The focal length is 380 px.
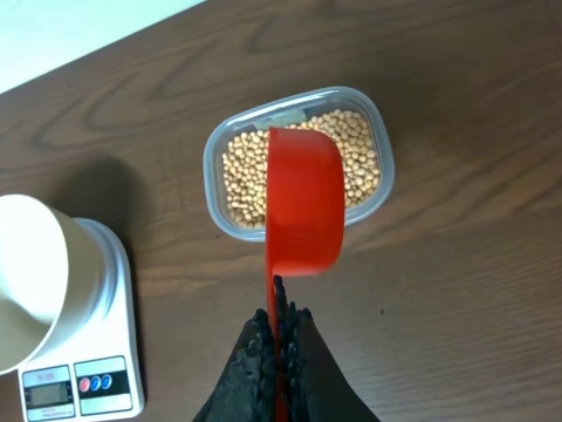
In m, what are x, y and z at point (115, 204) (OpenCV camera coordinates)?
(-0.201, -0.008, 0.453)

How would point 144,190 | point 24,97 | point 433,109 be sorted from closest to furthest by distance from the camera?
point 433,109 → point 144,190 → point 24,97

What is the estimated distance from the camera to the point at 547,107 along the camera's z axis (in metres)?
0.343

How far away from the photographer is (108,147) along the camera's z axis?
1.553 feet

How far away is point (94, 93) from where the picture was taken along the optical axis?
499 mm

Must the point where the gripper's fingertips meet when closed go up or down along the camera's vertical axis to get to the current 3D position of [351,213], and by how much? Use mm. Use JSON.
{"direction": "up", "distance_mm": 32}

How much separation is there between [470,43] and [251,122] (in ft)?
0.754

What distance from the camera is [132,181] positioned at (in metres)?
0.452

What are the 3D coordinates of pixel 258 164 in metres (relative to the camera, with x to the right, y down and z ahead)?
(-0.021, -0.043, 0.354)

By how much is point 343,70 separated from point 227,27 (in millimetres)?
160

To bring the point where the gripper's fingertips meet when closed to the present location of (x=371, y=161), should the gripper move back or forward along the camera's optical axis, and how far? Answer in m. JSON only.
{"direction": "forward", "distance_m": 0.220}

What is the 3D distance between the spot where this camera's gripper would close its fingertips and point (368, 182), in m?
0.238

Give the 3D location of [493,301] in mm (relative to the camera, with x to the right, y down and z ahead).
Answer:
(178, 76, 323)

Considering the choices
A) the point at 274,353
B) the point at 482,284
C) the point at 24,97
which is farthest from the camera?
the point at 24,97

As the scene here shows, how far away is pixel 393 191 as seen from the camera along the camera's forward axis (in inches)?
14.36

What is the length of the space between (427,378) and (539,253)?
5.47 inches

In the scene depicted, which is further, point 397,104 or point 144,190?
point 144,190

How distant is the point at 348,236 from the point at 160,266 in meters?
0.207

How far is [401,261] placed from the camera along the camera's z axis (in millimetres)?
350

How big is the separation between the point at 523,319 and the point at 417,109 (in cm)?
20.7

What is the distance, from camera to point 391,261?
13.87 inches

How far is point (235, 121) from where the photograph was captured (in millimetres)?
343

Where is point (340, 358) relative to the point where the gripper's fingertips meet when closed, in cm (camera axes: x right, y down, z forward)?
(5.7, 9.9, 25.3)

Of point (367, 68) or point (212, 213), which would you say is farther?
point (367, 68)

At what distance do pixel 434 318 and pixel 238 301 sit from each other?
0.603ft

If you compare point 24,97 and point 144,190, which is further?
point 24,97

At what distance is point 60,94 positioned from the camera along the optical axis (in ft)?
1.695
